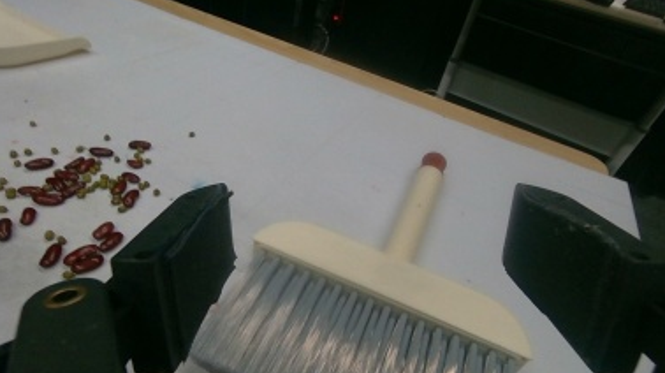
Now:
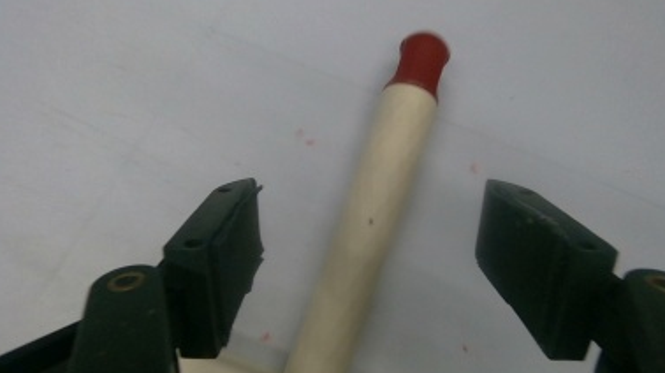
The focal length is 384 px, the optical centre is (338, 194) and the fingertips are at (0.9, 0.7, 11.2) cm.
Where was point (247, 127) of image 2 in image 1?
[343, 177]
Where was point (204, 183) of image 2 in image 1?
[322, 195]
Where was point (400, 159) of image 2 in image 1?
[429, 189]
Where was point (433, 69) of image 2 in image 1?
[441, 165]
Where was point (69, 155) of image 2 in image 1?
[252, 173]
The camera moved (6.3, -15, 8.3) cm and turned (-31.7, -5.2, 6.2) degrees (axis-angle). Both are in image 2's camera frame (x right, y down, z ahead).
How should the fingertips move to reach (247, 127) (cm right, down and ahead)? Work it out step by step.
Same point in image 1: (343, 177)
Lens distortion: small
With the camera's turn undone = (343, 177) rotated by (31.7, 5.2, -6.2) degrees = (368, -71)
Parallax in y = -71 - 127 = -198 px
Pixels from centre = -71 - 194 = -265 px
Depth = (focal length * move down - pixels from centre * move ahead) / parallax = (384 * (-15) - (-265) * 8.3) / (-198) = (-5760 - (-2199.5)) / (-198) = -3560.5 / (-198) = 18.0 cm
Right of the camera = (x - centre x) * depth / focal length = (247 - 338) * 18.0 / 384 = -4.3 cm
Down from the camera = (y - centre y) * depth / focal length = (127 - 194) * 18.0 / 384 = -3.1 cm
Offset = (right, down, depth) - fingertips = (-4.3, -3.1, 18.0) - (0.9, 0.7, 11.2) = (-5.2, -3.8, 6.8) cm
Would closing now pinch that exact spot? no
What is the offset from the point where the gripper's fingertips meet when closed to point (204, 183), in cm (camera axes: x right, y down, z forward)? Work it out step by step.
Same point in image 1: (322, 195)
Lens distortion: small
With the camera's turn undone = (322, 195) rotated by (31.7, 5.2, -6.2) degrees = (345, -41)
Parallax in y = -41 - 183 = -224 px
Pixels from centre = -41 - 194 = -235 px
Depth = (focal length * move down - pixels from centre * move ahead) / parallax = (384 * (-15) - (-235) * 8.3) / (-224) = (-5760 - (-1950.5)) / (-224) = -3809.5 / (-224) = 17.0 cm
Right of the camera = (x - centre x) * depth / focal length = (204 - 338) * 17.0 / 384 = -5.9 cm
Down from the camera = (y - centre y) * depth / focal length = (183 - 194) * 17.0 / 384 = -0.5 cm
Offset = (right, down, depth) - fingertips = (-5.9, -0.5, 17.0) - (0.9, 0.7, 11.2) = (-6.8, -1.2, 5.8) cm
Would closing now pinch that exact spot? no
